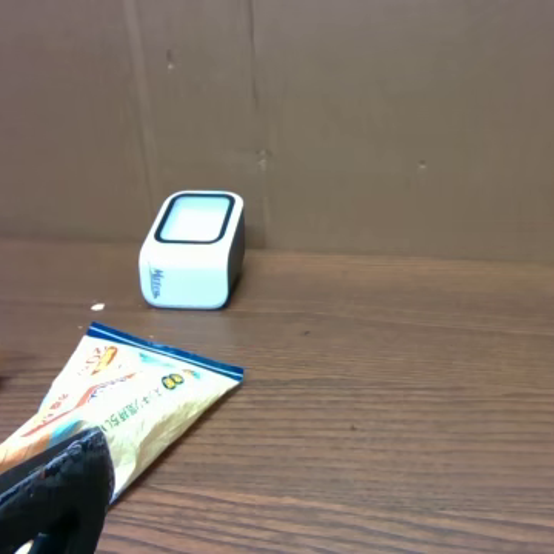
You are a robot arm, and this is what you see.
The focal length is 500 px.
The packet lies to the gripper's left.
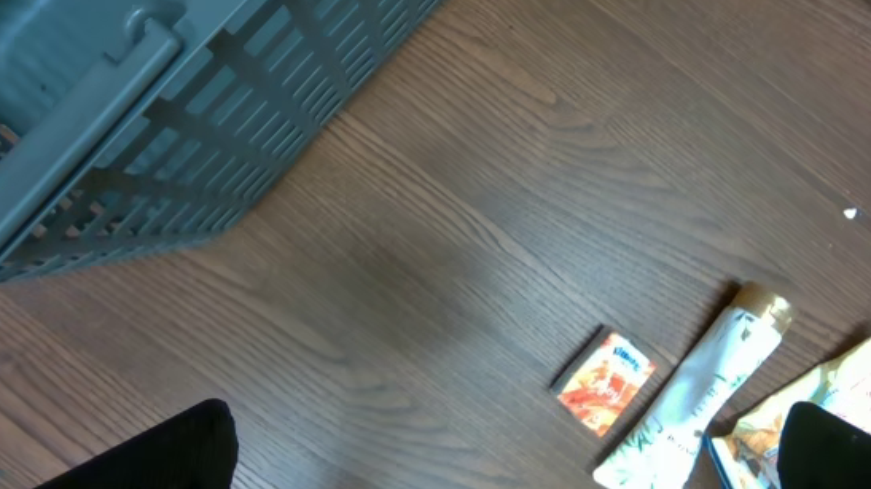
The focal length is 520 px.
The basket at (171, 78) lies to the gripper's left.
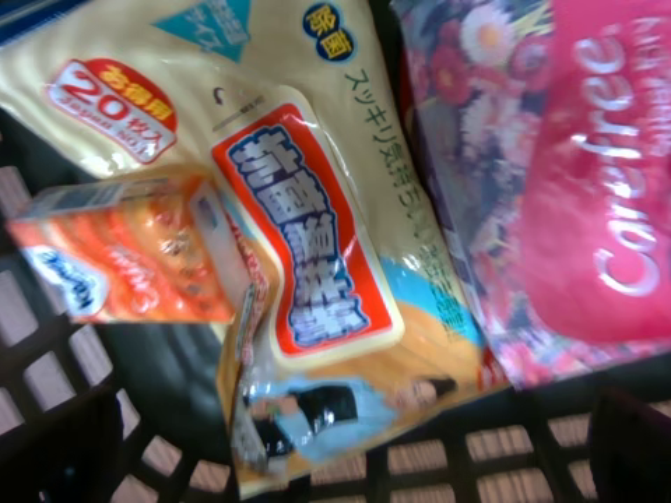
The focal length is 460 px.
The small orange tissue pack lies to the gripper's left.
